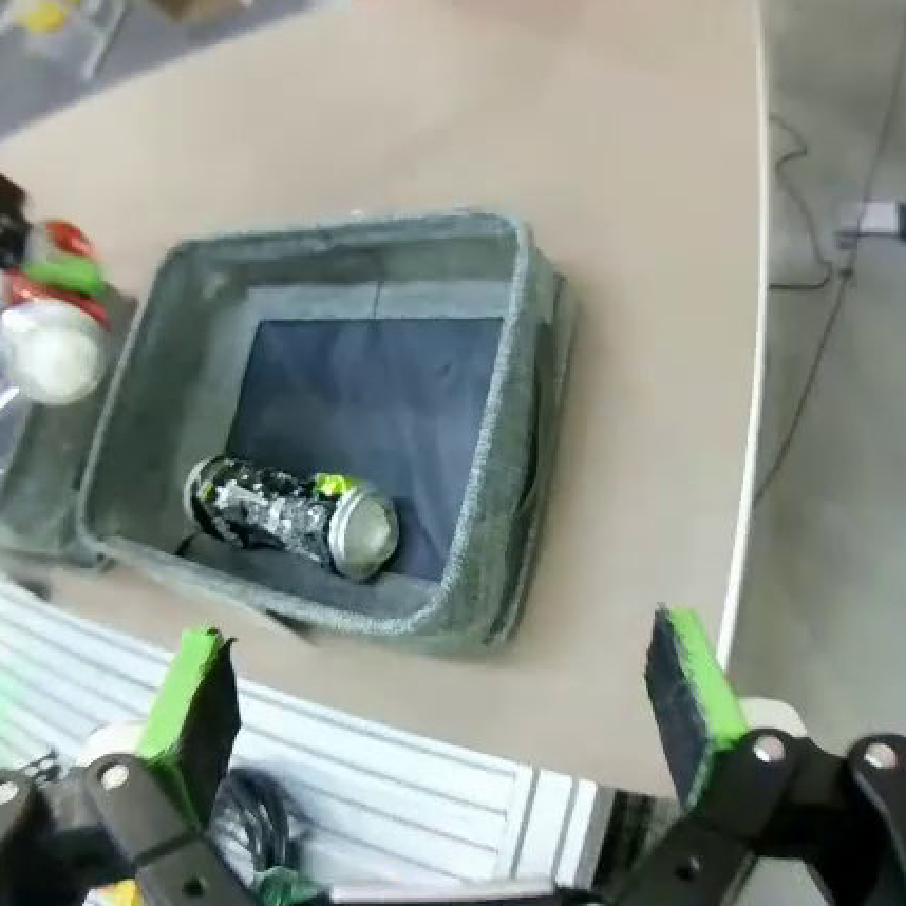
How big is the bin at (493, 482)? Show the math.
Actual size ≈ 23.0 cm
Opposite edges: (287, 615), (374, 221)
Size in the image = √((374 − 287)² + (615 − 221)²) = 403 px
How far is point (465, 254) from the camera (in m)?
0.44
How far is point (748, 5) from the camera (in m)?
0.44
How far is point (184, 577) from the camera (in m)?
0.43
